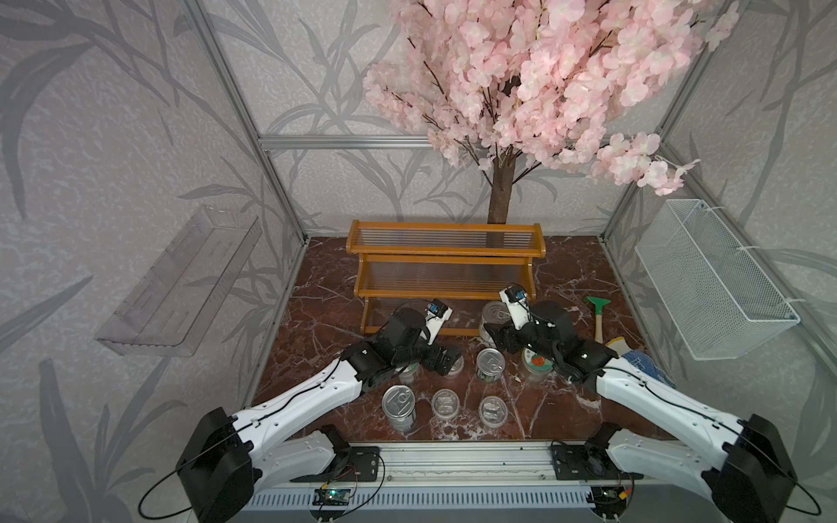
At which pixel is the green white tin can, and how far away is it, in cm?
(399, 402), 73.5 cm
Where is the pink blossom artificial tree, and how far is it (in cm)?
(534, 84), 46.7 cm
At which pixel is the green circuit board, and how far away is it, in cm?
(341, 494), 72.1 cm
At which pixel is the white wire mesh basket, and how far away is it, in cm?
(720, 297), 63.0 cm
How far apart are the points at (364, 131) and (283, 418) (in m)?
0.796
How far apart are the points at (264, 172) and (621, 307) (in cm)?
122.1
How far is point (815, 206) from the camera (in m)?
0.584
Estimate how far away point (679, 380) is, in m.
0.912
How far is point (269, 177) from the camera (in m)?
1.028
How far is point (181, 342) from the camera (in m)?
0.549
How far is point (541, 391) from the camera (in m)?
0.863
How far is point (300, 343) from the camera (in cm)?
95.2
